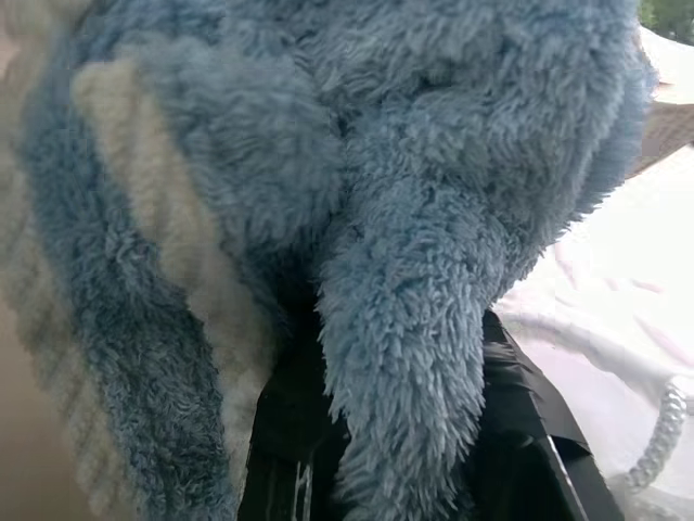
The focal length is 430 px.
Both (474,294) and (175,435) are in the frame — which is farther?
(175,435)

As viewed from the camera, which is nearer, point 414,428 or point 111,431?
point 414,428

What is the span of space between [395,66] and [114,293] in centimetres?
5.8

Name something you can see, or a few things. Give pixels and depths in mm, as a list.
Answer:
- towel [402, 218]: 58 mm

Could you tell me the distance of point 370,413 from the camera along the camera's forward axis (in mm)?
54

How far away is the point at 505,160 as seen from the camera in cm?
5.9

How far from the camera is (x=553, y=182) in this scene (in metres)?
0.061

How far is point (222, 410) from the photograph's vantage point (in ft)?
0.262

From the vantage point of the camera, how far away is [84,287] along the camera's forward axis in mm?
73

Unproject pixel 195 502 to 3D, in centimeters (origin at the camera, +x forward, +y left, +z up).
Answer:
(8.7, 3.0, -5.0)

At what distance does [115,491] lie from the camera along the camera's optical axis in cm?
8.3

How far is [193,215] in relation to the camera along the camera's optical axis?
61mm

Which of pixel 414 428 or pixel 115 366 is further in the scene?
pixel 115 366

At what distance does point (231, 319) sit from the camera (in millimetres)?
71

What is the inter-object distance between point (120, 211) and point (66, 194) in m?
0.011

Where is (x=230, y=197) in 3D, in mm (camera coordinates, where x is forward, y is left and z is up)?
(60, 16, 9)
